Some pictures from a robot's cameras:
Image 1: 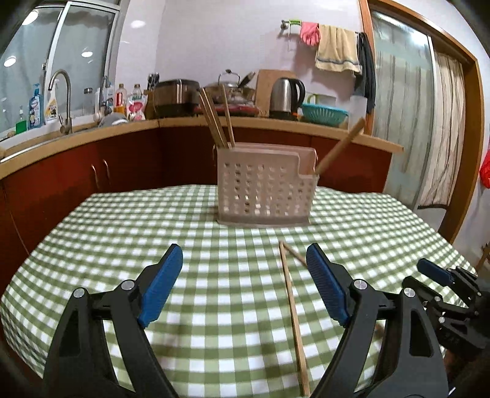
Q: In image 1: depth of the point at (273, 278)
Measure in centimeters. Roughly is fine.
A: 24 cm
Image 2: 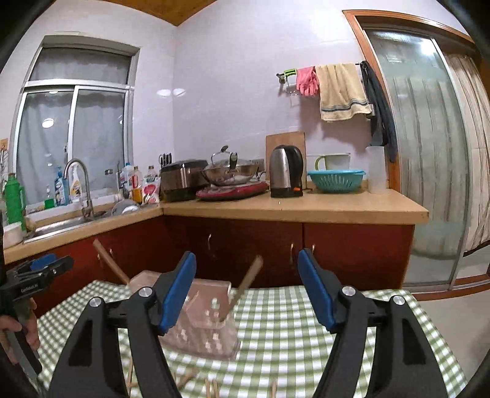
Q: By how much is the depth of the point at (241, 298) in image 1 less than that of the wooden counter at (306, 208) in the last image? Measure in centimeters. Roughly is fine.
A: 36 cm
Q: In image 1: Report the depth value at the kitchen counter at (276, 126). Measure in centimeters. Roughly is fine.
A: 69 cm
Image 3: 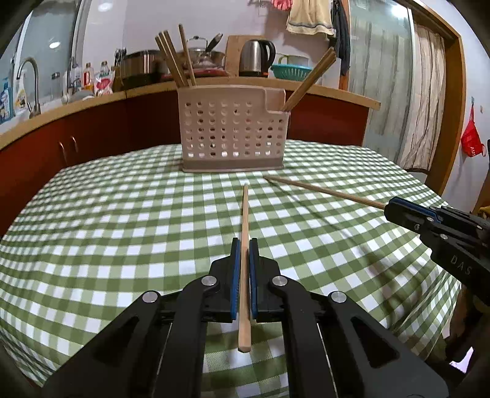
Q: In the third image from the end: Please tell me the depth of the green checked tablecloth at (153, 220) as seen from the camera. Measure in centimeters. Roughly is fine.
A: 35 cm
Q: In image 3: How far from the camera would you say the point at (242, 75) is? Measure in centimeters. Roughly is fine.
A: 78 cm
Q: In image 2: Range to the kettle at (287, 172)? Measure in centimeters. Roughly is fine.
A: 78 cm
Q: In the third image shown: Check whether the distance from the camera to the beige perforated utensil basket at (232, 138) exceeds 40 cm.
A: no
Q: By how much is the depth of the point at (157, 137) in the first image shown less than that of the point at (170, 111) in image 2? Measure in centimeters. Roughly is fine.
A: 71 cm
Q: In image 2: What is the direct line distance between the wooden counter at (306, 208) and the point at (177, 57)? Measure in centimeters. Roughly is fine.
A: 206 cm
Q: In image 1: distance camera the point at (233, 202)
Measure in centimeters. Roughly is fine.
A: 34 cm
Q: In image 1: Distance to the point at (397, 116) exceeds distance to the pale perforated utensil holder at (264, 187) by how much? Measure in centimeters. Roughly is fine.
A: 77 cm
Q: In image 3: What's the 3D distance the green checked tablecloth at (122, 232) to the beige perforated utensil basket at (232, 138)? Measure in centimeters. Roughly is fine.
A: 21 cm
